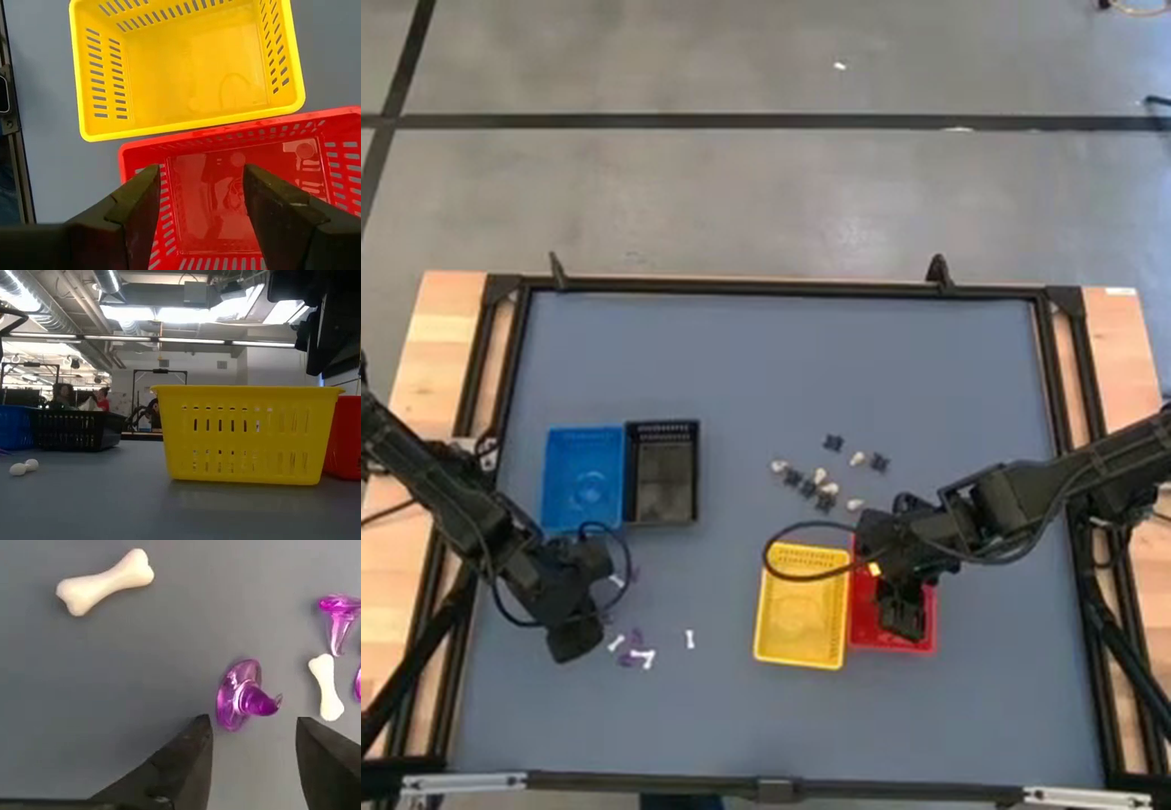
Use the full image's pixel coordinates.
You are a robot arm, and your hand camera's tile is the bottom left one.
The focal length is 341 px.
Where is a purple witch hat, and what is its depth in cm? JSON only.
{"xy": [242, 695], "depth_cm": 11.2}
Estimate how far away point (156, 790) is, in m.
0.061
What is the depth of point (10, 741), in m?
0.086
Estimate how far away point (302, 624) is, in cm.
12.1
